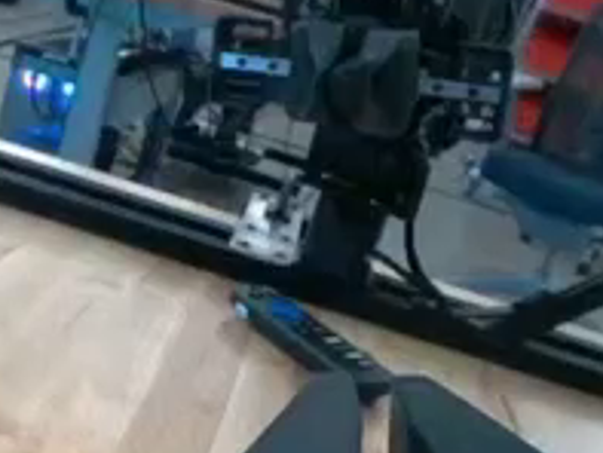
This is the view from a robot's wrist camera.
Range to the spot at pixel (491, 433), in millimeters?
87 mm
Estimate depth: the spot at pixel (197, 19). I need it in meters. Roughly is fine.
2.23 m
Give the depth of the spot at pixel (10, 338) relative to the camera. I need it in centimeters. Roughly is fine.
55 cm
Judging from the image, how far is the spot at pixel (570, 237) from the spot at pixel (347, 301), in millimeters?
2279 mm
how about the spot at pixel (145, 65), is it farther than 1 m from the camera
yes
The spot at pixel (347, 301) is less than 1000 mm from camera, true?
yes
